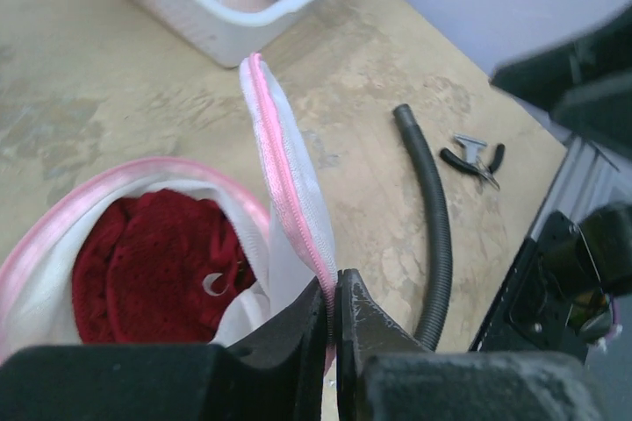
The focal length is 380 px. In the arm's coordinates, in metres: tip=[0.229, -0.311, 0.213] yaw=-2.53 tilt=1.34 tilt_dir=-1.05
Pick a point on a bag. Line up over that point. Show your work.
Bag: pixel (33, 300)
Spot straight below the gripper: (261, 351)
Gap right in the image: about -0.145 m
Gap up in the image: about 0.013 m
Image right, in the arm's axes = (cos(yaw), sin(yaw)) = (cos(-2.53), sin(-2.53)) = (-0.819, -0.574)
Image up, in the arm's axes = (-sin(yaw), cos(yaw)) = (0.574, -0.819)
Move = gap right * image right + gap up * image up = -0.145 * (-0.819, -0.574) + 0.013 * (0.574, -0.819) = (0.126, 0.073) m
Goal = tip + move = (0.229, -0.311) + (0.126, 0.073) = (0.355, -0.238) m
Length of the move = sqrt(0.126^2 + 0.073^2) = 0.146 m
Already lined up (within 0.02 m)? 0.146 >= 0.02, so no
